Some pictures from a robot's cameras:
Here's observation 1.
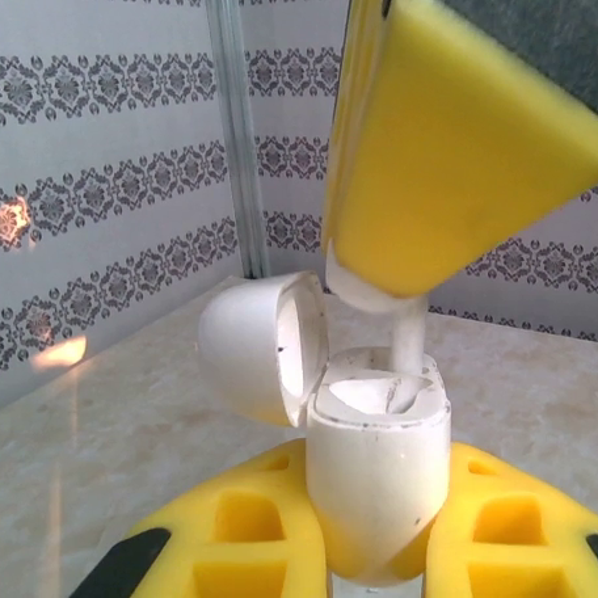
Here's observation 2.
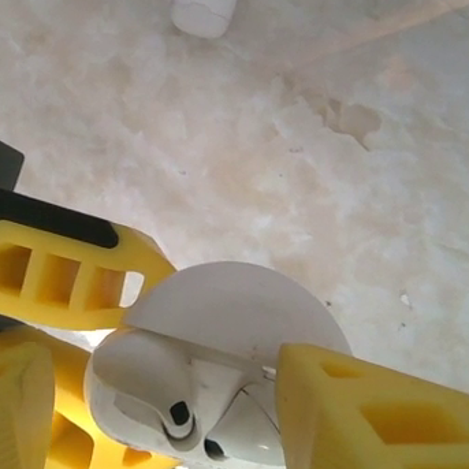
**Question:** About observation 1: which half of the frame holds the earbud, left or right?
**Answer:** right

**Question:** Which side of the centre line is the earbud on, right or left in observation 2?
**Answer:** left

